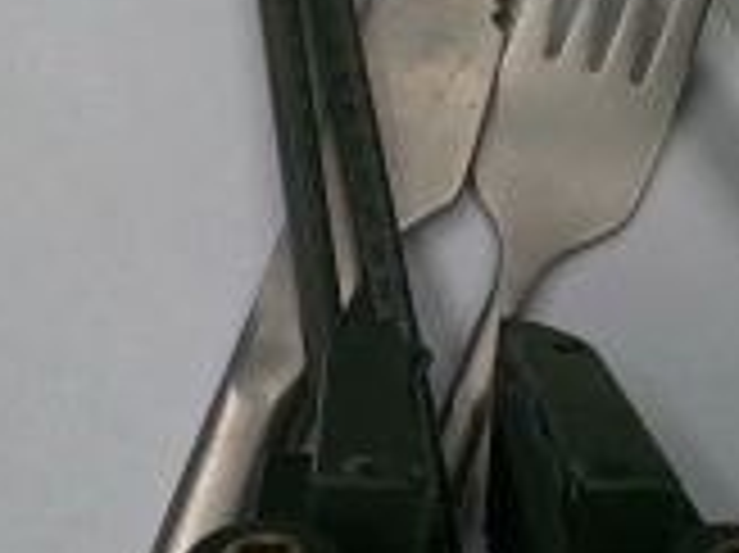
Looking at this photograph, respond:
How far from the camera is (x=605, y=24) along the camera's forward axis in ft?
0.45

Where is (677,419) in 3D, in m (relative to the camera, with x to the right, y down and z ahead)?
(0.037, 0.017, 0.119)

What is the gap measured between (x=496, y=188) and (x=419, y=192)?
1.1 cm

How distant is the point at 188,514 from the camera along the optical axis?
0.369 feet

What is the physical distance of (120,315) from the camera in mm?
128

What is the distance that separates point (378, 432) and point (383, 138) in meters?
0.06

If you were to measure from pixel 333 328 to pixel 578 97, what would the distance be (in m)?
0.05

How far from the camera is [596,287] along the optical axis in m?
0.13

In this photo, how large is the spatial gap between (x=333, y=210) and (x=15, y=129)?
2.01 inches

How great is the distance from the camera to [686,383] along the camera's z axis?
0.396 ft

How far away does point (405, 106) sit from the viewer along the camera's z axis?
0.13m

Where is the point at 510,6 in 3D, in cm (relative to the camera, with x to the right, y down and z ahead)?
(1.9, -3.7, 13.9)

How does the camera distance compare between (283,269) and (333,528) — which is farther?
(283,269)

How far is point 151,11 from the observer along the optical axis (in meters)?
0.14

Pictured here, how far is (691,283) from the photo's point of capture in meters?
0.12

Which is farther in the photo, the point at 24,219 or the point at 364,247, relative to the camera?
the point at 24,219

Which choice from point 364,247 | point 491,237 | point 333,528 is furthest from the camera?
point 491,237

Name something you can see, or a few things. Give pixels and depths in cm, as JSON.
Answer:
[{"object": "fork", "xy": [609, 74], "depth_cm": 13.1}, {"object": "knife", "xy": [437, 6], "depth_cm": 13.7}]
